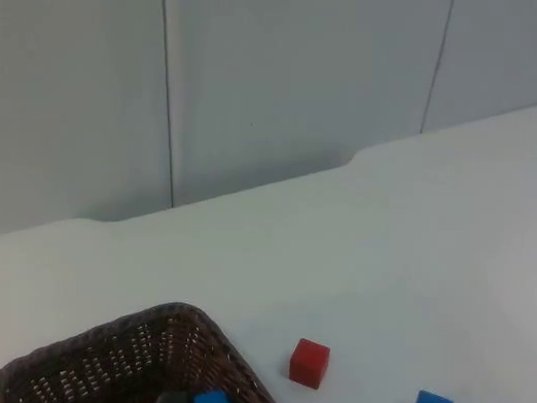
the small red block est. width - 3.1 centimeters
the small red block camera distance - 56.3 centimeters
